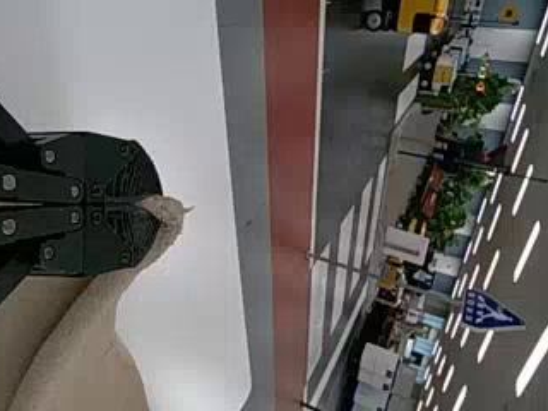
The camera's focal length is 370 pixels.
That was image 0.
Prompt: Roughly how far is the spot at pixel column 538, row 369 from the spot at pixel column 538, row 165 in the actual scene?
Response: 441cm.

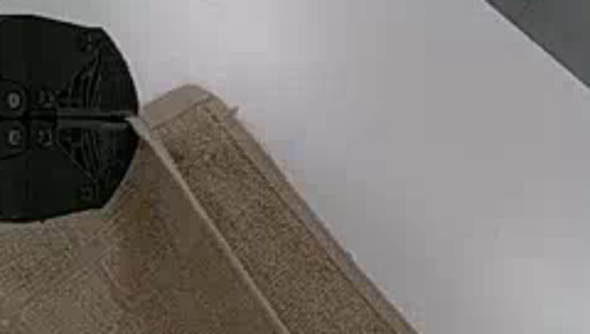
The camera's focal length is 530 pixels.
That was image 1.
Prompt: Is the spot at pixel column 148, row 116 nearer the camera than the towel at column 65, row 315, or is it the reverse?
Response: The towel at column 65, row 315.

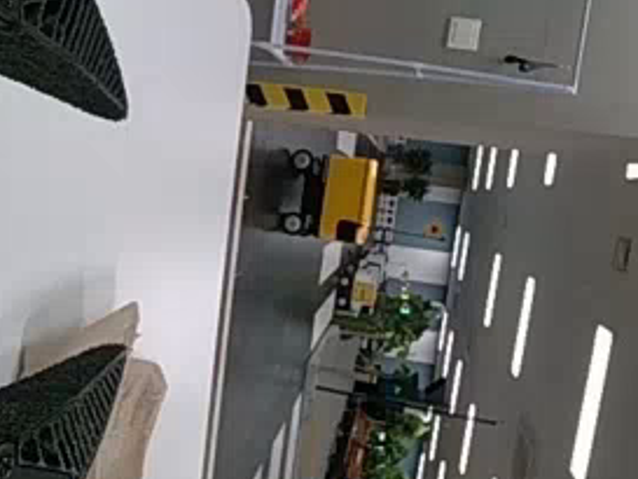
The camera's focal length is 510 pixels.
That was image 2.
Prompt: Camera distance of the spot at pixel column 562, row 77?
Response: 199cm.

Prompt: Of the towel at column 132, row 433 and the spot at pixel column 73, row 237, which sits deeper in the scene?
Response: The towel at column 132, row 433.

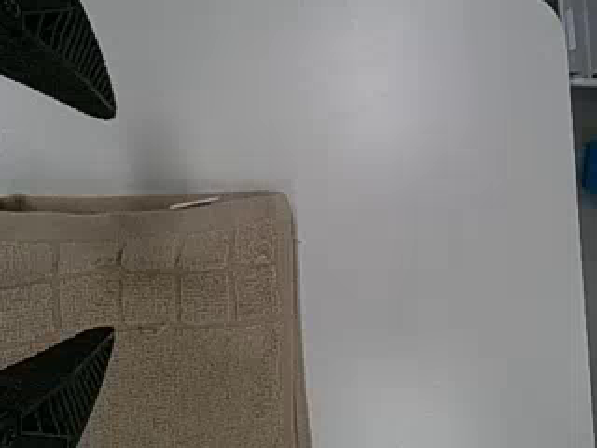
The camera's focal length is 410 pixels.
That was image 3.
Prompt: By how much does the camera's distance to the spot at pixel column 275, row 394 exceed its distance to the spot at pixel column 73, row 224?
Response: 4cm.

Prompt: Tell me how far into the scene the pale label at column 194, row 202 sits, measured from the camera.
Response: 23cm.

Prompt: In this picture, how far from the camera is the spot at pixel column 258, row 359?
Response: 24cm.

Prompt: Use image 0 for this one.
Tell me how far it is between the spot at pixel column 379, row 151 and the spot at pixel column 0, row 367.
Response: 596cm.

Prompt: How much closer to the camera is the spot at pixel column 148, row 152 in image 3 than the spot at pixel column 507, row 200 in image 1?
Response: 7cm.

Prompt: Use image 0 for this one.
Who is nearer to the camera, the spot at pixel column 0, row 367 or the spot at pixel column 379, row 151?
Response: The spot at pixel column 0, row 367.

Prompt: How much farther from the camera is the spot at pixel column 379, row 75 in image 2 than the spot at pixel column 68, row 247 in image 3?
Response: 192cm.

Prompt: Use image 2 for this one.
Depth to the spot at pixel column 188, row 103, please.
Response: 53cm.

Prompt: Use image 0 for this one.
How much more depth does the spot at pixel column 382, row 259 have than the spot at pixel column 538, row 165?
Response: 190cm.

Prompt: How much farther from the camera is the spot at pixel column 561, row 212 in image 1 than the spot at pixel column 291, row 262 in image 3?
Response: 5cm.

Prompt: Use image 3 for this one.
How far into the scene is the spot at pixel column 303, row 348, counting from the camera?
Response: 25cm.

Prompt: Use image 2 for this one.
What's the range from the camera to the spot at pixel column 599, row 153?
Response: 242cm.

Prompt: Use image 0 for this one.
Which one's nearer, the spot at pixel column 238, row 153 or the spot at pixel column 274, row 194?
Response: The spot at pixel column 238, row 153.

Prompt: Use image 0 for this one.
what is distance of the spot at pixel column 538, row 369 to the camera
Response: 425cm.

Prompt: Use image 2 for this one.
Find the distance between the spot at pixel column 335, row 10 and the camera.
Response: 215cm.

